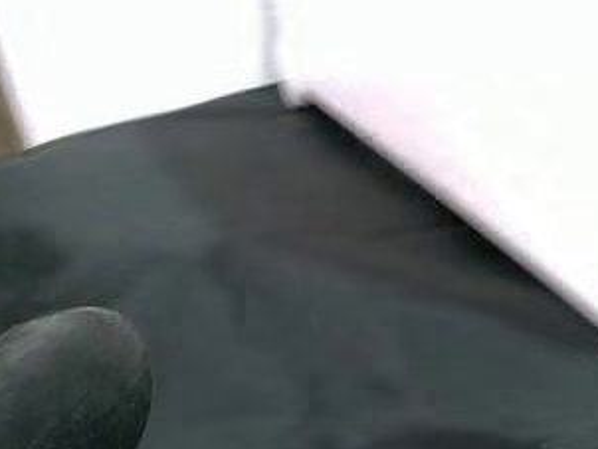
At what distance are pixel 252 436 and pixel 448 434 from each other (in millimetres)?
67

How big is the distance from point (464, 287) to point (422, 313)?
0.94 inches

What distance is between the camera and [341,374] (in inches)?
11.71

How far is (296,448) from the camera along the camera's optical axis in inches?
10.45

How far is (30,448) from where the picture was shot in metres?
0.068

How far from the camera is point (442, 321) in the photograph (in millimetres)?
318

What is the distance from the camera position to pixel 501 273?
33.8 centimetres

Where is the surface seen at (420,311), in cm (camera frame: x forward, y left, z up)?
(32.5, -5.0, -3.6)

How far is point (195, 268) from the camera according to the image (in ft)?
1.251

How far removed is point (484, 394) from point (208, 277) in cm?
14.7

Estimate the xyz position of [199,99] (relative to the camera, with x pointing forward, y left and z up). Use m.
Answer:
(0.670, 0.081, 0.101)

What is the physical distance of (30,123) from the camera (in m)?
0.631

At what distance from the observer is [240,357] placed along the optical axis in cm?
31.5

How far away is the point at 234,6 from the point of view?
66.1cm

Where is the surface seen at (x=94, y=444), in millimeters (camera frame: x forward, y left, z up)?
(80, 21, -22)
